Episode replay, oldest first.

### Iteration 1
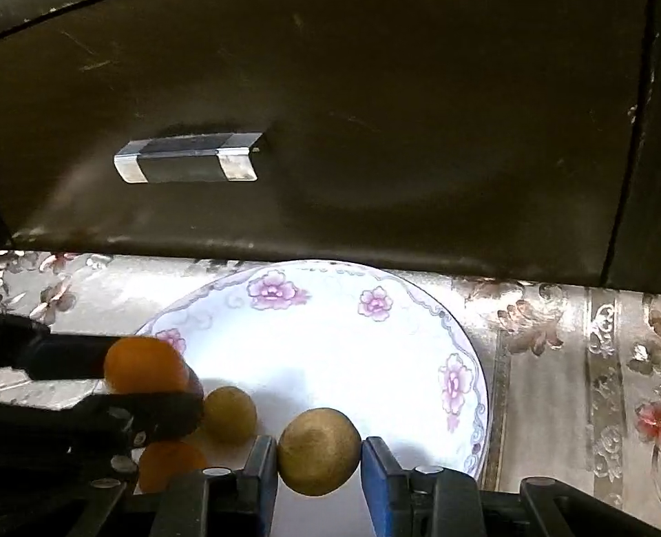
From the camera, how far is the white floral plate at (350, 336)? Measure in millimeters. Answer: 252 mm

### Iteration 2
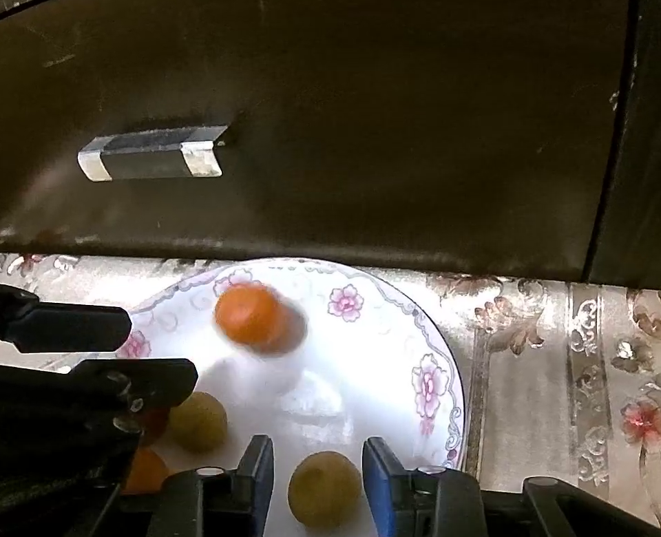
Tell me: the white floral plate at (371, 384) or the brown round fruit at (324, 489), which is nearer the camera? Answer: the brown round fruit
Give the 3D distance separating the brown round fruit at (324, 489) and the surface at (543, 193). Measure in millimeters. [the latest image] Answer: 161 mm
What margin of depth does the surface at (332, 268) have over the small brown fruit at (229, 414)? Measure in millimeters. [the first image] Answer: 49 mm
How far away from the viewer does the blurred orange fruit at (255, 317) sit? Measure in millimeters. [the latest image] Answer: 235 mm
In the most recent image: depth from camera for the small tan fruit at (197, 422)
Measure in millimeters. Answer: 201 mm
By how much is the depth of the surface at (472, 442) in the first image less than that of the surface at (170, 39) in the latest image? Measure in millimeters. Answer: 46 mm
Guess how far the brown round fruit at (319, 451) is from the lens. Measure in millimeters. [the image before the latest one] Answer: 128 mm
